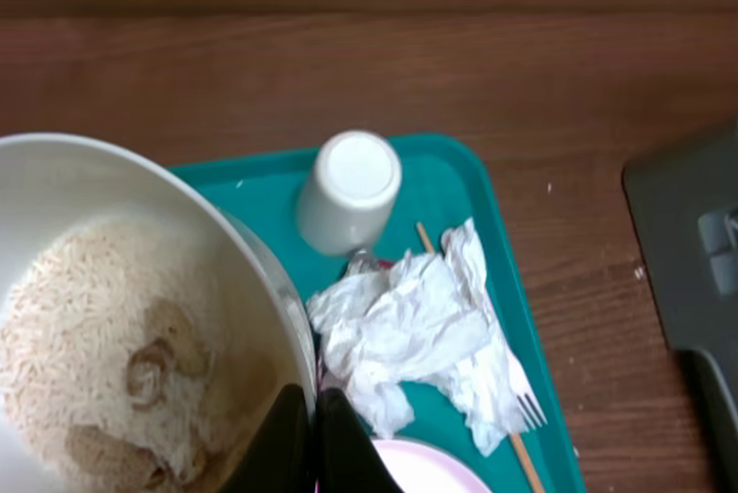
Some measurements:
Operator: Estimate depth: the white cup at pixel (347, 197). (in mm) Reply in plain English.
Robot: The white cup at pixel (347, 197) appears at a camera distance of 295 millimeters.
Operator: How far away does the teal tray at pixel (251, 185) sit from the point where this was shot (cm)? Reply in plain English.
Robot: In camera coordinates, the teal tray at pixel (251, 185) has a depth of 38.1 centimeters.
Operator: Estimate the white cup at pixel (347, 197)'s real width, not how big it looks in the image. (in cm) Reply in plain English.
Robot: The white cup at pixel (347, 197) measures 5.8 centimeters across.
